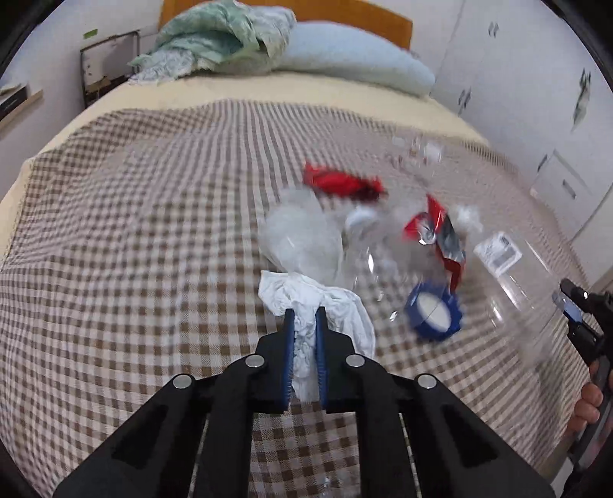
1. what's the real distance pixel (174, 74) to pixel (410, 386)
902 mm
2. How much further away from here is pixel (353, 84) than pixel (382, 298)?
580 mm
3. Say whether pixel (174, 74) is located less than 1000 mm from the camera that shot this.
yes
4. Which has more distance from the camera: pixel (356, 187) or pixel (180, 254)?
pixel (356, 187)
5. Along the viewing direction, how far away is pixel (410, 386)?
67 mm
